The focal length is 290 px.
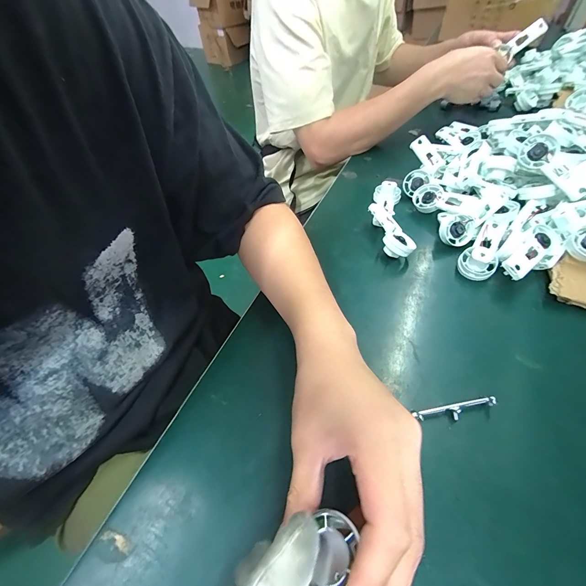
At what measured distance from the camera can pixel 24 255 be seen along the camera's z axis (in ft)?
0.656

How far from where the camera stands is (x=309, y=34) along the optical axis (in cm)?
49.4

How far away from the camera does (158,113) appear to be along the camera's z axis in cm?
22.1

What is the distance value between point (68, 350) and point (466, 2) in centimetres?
135.0

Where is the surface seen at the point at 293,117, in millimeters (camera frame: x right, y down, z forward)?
(1, -327, 548)

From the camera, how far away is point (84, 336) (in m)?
0.296

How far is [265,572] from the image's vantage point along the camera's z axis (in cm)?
13.6

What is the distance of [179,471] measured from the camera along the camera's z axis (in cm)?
24.3

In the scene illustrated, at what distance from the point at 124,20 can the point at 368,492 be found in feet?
1.026

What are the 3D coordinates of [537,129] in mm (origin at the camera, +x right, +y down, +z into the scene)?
(339, -227, 408)

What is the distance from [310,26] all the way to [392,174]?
0.280 m

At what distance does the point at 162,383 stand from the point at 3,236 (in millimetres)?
231

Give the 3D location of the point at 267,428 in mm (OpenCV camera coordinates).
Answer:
(-23, 118, 257)

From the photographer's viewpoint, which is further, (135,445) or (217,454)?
(135,445)

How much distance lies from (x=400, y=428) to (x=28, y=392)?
31.8 cm

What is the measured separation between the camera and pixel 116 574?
206 mm

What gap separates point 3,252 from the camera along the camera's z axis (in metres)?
0.188

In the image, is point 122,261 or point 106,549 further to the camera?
point 122,261

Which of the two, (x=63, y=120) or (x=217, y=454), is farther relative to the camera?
(x=217, y=454)

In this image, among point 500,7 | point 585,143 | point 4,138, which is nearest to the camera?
point 4,138

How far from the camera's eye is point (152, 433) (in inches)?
13.36

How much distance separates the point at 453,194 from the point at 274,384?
0.360m

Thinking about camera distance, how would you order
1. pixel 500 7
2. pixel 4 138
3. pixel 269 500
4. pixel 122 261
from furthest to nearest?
pixel 500 7 → pixel 122 261 → pixel 269 500 → pixel 4 138
